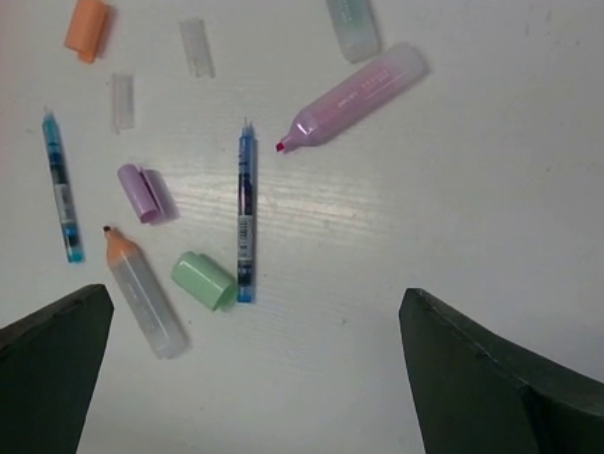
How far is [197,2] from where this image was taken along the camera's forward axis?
387 mm

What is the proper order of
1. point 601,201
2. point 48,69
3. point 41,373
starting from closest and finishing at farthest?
point 41,373 < point 601,201 < point 48,69

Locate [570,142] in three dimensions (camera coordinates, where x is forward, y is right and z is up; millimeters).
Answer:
(320, 152, 48)

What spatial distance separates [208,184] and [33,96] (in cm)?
17.1

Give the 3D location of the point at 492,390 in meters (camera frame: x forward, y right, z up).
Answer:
(0.088, 0.030, -0.026)

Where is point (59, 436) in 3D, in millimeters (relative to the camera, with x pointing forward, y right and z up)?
(114, -52, -45)

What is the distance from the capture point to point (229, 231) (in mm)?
372

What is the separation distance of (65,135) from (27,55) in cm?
7.7

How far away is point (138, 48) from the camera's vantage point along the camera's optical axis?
1.306 feet

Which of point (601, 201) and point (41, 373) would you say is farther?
point (601, 201)

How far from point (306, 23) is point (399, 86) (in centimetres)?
7.9

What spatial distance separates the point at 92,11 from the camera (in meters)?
0.392

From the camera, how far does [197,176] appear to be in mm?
380

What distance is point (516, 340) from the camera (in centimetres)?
32.2

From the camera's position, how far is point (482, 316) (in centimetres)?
32.7

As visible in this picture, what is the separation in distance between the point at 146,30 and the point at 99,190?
12.3cm

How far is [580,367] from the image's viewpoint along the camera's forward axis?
12.30 inches

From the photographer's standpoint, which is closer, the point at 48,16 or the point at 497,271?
the point at 497,271

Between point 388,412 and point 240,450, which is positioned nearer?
point 388,412

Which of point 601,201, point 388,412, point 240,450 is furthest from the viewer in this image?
point 240,450

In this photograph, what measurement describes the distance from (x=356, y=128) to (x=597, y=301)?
171 mm

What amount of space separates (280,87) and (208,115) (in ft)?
0.177

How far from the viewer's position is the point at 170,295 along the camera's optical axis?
382 mm
